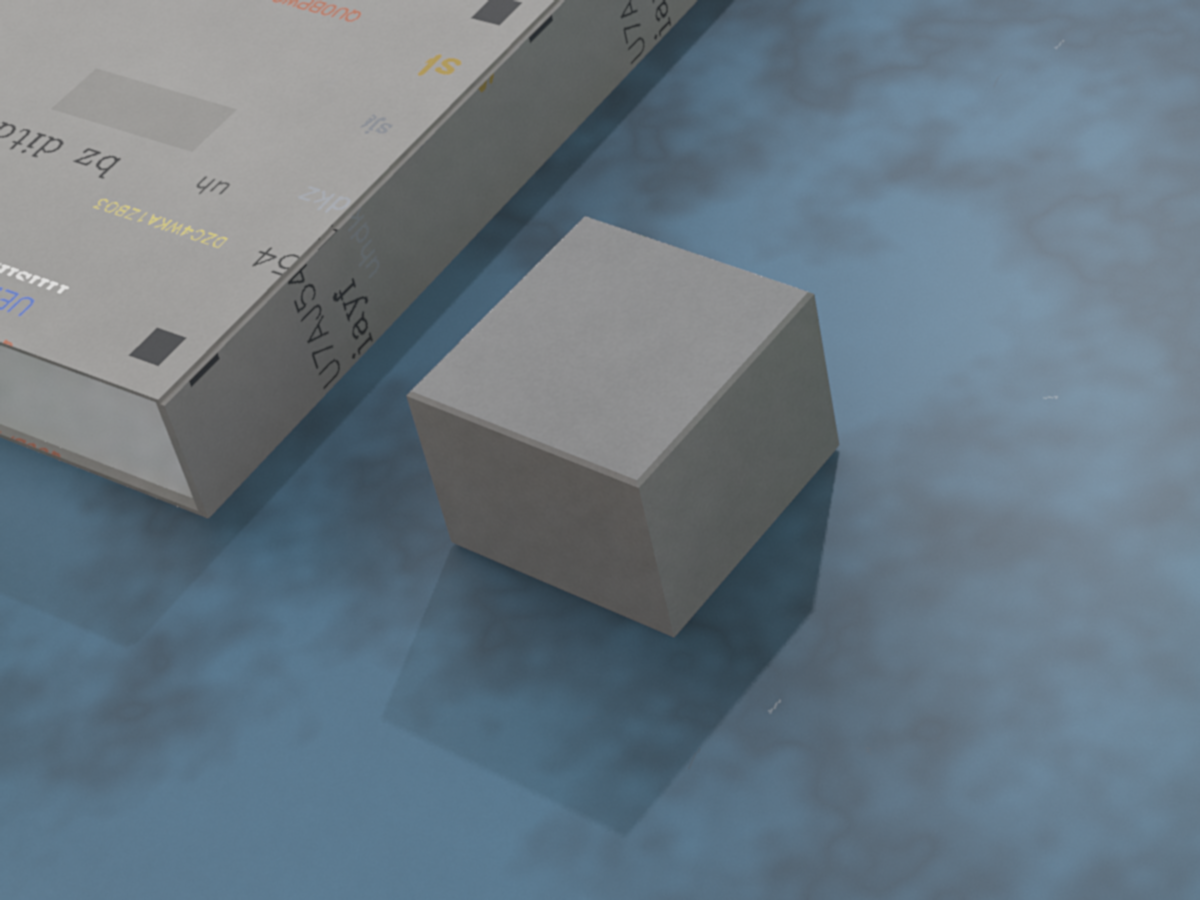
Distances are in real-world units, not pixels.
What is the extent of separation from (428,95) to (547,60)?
0.092 feet

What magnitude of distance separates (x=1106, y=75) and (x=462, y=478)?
6.14 inches

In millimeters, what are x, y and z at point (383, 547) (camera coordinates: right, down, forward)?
(-36, 16, 467)

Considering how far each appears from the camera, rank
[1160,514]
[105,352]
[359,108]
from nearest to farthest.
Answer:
[1160,514]
[105,352]
[359,108]

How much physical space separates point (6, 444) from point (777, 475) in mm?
144

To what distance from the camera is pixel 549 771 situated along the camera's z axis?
0.426 meters

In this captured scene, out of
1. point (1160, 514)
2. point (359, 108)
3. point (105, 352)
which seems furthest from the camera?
point (359, 108)

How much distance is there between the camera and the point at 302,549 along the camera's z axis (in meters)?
0.470

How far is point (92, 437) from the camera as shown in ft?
1.603

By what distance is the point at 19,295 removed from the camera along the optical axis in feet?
1.600

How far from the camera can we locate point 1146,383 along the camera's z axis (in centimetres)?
46.3

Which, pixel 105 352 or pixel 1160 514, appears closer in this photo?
pixel 1160 514

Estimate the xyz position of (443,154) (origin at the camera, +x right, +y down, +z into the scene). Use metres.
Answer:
(-0.028, -0.053, 0.506)

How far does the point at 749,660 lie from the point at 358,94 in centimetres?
14.1

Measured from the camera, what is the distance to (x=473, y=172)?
20.29 inches

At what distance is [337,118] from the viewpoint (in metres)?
0.508

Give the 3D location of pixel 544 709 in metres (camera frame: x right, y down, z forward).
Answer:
(-0.009, 0.040, 0.435)

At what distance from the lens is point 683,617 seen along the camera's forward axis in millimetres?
440

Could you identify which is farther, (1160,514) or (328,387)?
(328,387)

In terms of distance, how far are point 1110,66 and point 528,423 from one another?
0.156 m

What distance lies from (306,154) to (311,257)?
0.028m

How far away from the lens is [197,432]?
1.544 feet

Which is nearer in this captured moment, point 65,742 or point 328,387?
point 65,742
